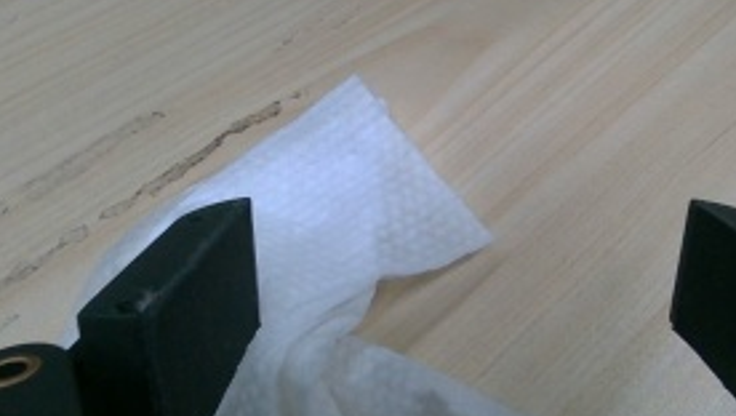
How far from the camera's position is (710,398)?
127 millimetres

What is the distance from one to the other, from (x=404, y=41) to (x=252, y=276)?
11.9cm

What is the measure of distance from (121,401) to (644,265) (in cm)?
12.6

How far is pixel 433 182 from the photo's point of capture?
0.15 metres

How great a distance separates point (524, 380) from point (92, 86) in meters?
0.16

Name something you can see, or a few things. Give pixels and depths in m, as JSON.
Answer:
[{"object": "tissue", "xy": [345, 276], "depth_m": 0.141}]

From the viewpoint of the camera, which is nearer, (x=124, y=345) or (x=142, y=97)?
(x=124, y=345)

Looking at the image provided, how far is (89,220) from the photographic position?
170 millimetres

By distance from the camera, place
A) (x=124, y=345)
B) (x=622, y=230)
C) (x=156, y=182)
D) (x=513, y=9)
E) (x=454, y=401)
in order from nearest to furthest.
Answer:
(x=124, y=345)
(x=454, y=401)
(x=622, y=230)
(x=156, y=182)
(x=513, y=9)

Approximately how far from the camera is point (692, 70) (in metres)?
0.18

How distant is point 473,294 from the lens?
5.82 inches

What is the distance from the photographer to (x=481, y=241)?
14.7cm

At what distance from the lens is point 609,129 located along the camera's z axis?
169mm

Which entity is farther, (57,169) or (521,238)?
(57,169)

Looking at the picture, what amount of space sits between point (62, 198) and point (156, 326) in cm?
12.5

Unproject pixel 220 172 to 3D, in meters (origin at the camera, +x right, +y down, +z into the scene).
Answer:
(-0.039, -0.010, 0.160)

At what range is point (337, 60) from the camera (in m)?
0.19

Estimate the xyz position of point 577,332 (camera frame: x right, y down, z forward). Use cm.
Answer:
(5.2, 3.0, 13.9)
